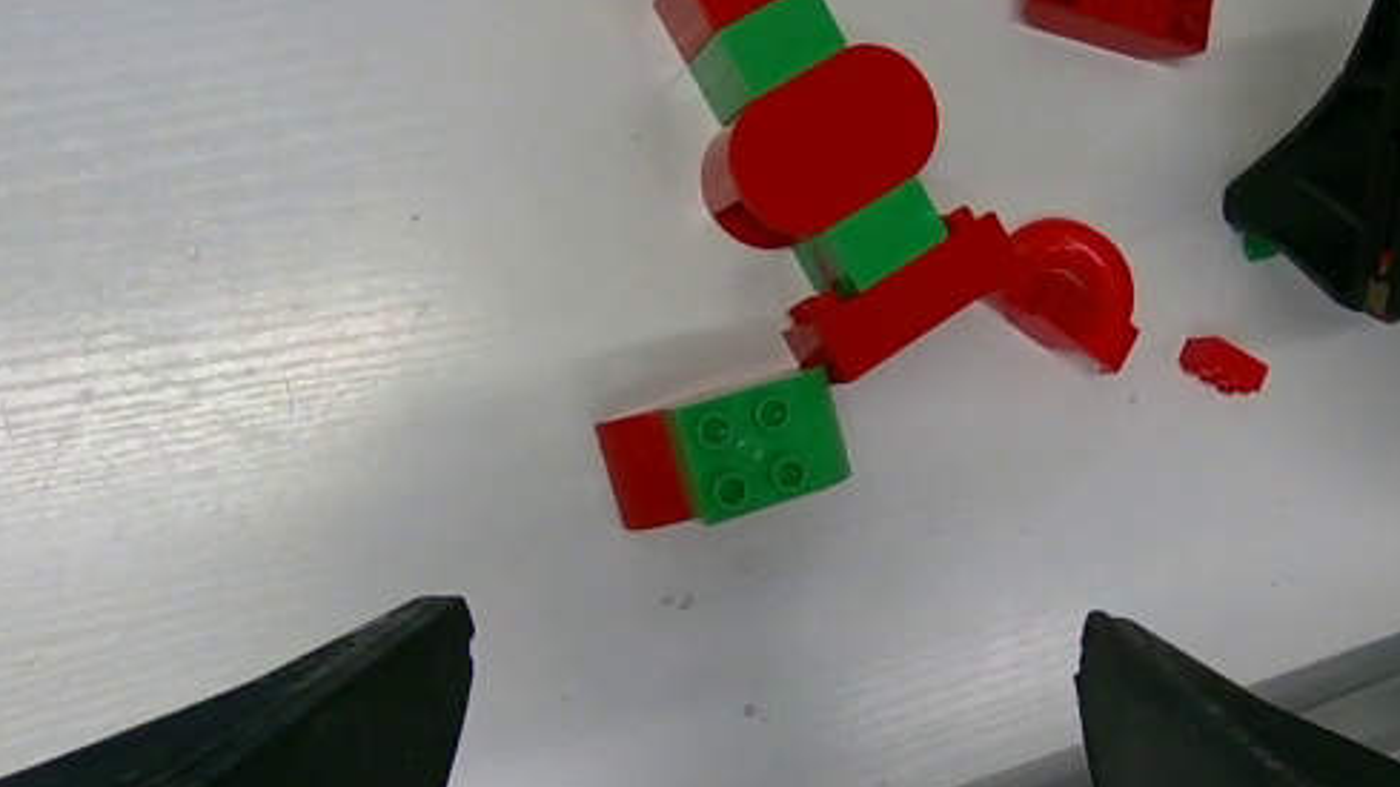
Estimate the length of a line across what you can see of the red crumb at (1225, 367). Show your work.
Actual size ≈ 2.8 cm
Endpoints: (1184, 347), (1261, 385)
Apparent size = √((1261 - 1184)² + (385 - 347)²) = 86 px
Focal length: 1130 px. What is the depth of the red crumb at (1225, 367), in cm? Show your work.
Depth = focal length · actual size / apparent size = 1130 · 2.8 / 86 = 36.8 cm
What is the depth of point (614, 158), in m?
0.311
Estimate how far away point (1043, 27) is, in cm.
34.8
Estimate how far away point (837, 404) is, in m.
0.338
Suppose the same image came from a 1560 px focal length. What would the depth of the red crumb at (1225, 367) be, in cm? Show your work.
Depth = focal length · actual size / apparent size = 1560 · 2.8 / 86 = 50.8 cm
